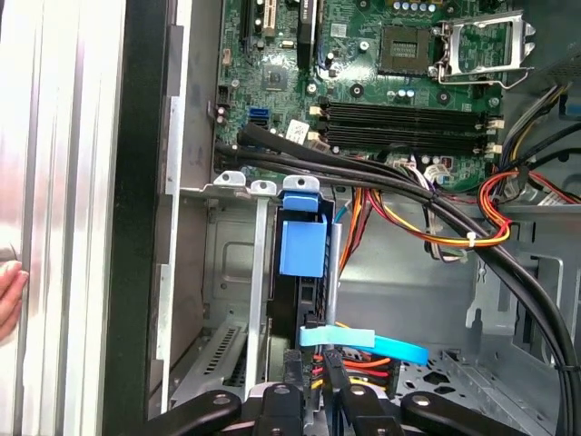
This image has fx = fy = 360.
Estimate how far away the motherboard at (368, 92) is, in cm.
31.2
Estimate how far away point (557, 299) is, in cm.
22.7
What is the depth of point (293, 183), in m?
0.17
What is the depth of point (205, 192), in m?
0.19
